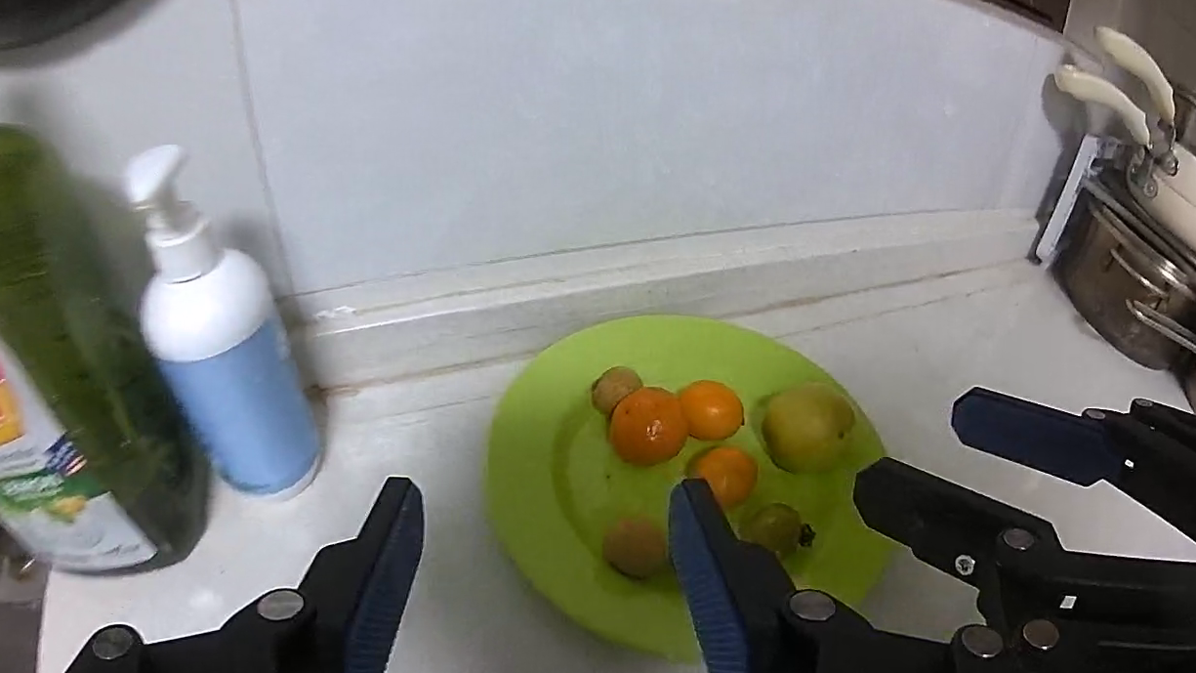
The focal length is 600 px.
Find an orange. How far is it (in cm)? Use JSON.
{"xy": [647, 432], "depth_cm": 29.2}
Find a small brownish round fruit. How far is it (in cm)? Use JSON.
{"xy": [631, 546], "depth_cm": 25.2}
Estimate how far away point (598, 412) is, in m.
0.333
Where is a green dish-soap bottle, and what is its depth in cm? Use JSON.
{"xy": [34, 321], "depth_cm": 15.4}
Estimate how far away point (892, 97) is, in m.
0.345
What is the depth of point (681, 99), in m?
0.309
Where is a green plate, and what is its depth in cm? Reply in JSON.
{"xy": [555, 476], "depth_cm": 29.9}
